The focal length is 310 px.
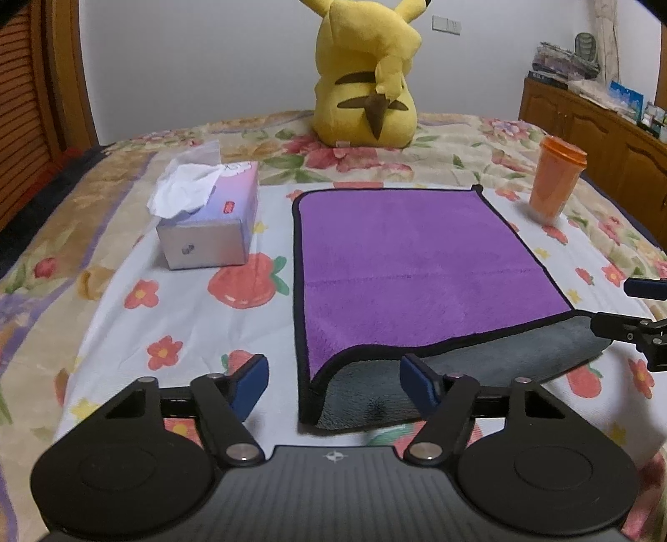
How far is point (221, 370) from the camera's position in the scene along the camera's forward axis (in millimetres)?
220

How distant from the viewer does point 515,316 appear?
0.871 ft

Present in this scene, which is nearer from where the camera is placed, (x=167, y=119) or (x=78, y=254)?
(x=78, y=254)

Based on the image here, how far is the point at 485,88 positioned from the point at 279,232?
1819 mm

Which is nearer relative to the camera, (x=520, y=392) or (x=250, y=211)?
(x=520, y=392)

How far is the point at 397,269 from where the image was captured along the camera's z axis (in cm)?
30.9

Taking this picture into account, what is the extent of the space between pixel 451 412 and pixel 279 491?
0.05 meters

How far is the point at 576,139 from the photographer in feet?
3.66

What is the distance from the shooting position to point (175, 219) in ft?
0.88

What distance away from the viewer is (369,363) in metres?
0.20

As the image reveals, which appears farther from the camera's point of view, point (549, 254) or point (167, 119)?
point (167, 119)

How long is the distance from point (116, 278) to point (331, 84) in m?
0.57

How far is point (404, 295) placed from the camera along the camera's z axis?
11.12 inches

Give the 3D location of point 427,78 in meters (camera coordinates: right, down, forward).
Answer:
(0.502, -1.163, 1.376)

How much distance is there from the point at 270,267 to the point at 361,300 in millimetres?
101

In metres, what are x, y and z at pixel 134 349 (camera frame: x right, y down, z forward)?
(-0.176, 0.053, 0.225)

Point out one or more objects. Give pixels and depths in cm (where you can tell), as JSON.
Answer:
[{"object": "tissue box", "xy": [208, 225], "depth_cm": 27.4}, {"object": "yellow plush toy", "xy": [367, 83], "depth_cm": 53.8}, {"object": "purple towel", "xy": [408, 266], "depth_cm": 31.2}, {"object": "wooden cabinet", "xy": [604, 125]}]

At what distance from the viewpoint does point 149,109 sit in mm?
1248
